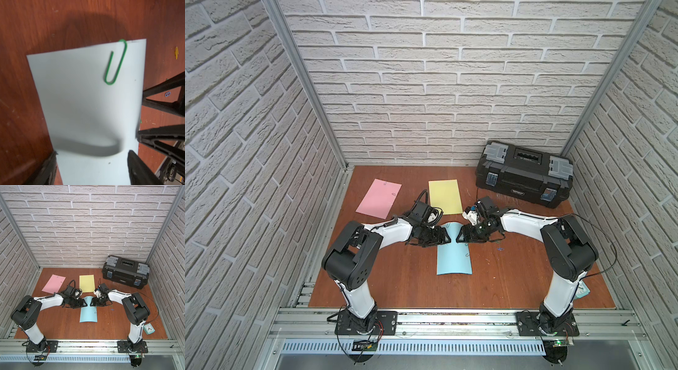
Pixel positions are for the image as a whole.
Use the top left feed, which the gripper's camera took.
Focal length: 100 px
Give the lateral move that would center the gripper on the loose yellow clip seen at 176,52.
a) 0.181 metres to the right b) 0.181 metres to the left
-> a)
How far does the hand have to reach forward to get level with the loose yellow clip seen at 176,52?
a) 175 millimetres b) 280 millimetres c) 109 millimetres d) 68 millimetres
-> a)
